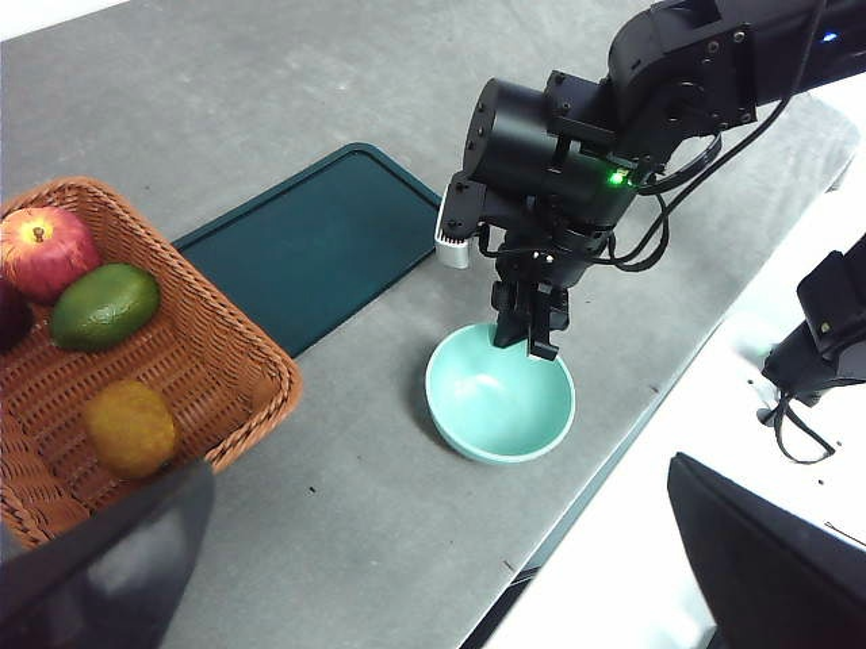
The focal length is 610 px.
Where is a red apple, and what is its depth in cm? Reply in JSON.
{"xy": [46, 244], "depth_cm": 45.9}
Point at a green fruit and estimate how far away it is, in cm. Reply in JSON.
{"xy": [112, 300], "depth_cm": 46.3}
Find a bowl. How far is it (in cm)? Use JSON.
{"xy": [501, 404], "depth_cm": 53.0}
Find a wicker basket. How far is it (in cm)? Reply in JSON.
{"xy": [230, 384], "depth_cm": 49.0}
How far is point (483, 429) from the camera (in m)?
0.516
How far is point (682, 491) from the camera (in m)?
0.114
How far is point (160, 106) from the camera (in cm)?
67.1
